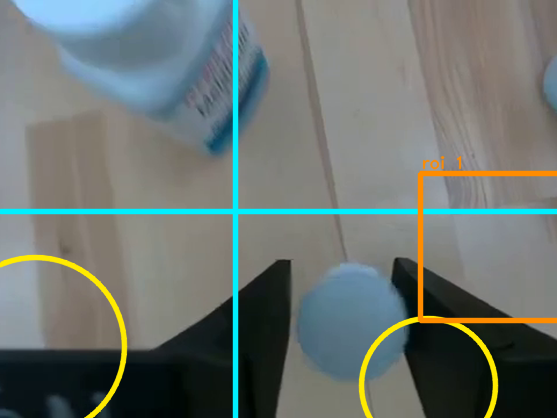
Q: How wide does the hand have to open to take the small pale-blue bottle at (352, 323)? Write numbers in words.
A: Twenty-five millimetres
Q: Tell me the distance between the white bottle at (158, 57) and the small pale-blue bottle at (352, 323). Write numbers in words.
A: Eighty-one millimetres
